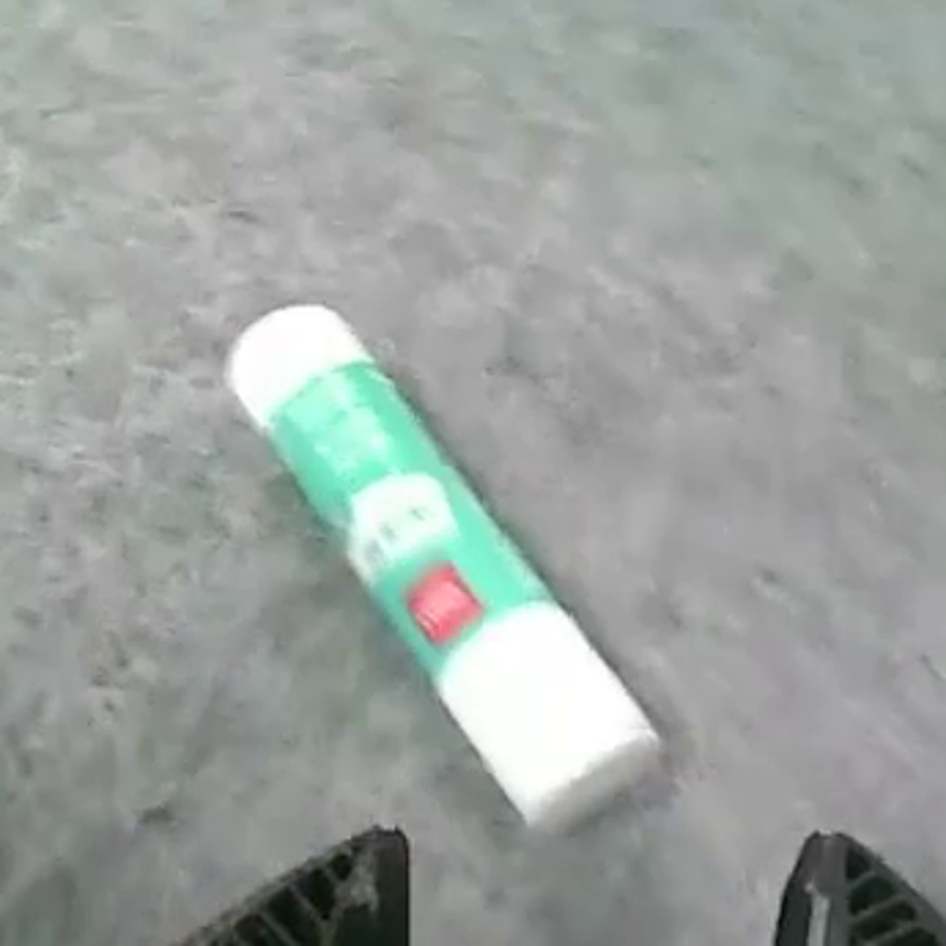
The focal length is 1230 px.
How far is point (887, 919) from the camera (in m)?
0.112
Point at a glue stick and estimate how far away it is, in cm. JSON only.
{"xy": [442, 601], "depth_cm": 16.0}
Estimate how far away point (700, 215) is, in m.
0.217
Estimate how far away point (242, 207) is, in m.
0.218
